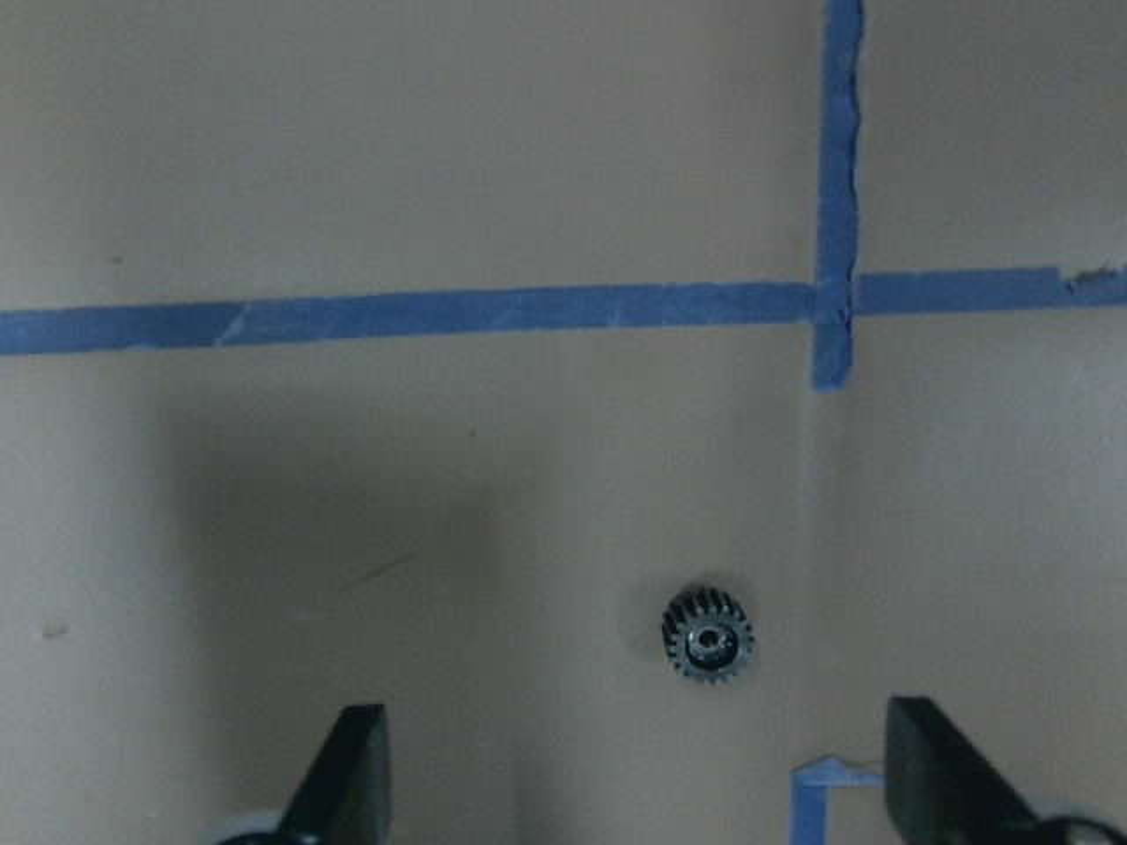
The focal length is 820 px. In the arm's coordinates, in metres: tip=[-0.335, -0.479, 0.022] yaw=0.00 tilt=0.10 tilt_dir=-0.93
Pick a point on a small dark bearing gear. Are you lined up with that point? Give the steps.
Small dark bearing gear: at (707, 629)
Where the gripper would land: (607, 615)
Gap right in the picture ≈ 0.024 m
Gap up in the picture ≈ -0.003 m
Picture right, in the arm's axes = (cos(yaw), sin(yaw)) = (cos(0.00), sin(0.00)) = (1.000, 0.000)
Picture up, in the arm's axes = (-sin(yaw), cos(yaw)) = (0.000, 1.000)
Move = gap right × picture right + gap up × picture up = 0.024 × (1.000, 0.000) + (-0.003) × (0.000, 1.000) = (0.024, -0.003) m
Target = tip + move = (-0.335, -0.479) + (0.024, -0.003) = (-0.311, -0.482) m
Distance to move = √(0.024² + (-0.003)²) = 0.024 m
Lined up (within 0.02 m)? 0.024 ≥ 0.02, so no
